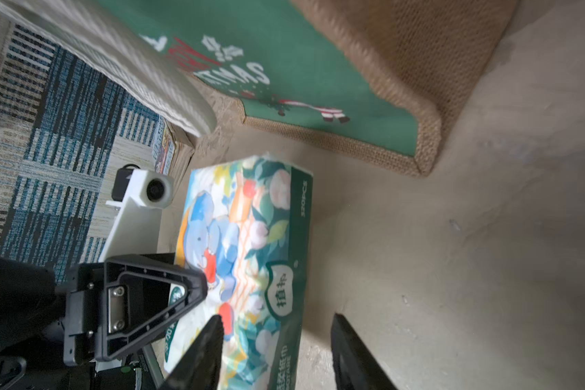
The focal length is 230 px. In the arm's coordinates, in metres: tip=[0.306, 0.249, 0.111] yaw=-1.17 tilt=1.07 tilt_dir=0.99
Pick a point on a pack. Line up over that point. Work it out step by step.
Pack: pixel (247, 244)
Going straight down, the gripper lands at: (378, 315)
Error right in the picture ≈ -0.032 m
Error up in the picture ≈ 0.038 m
Picture right, in the arm's axes = (cos(yaw), sin(yaw)) = (cos(-1.17), sin(-1.17)) = (0.390, -0.921)
Picture up, in the arm's axes = (-sin(yaw), cos(yaw)) = (0.921, 0.390)
Move = error right × picture right + error up × picture up = -0.032 × (0.390, -0.921) + 0.038 × (0.921, 0.390) = (0.023, 0.044) m
New position = tip + move = (0.306, 0.249) + (0.023, 0.044) = (0.329, 0.293) m
Distance to move = √(0.023² + 0.044²) = 0.050 m
Lined up before moving (within 0.02 m)? 0.050 ≥ 0.02, so no
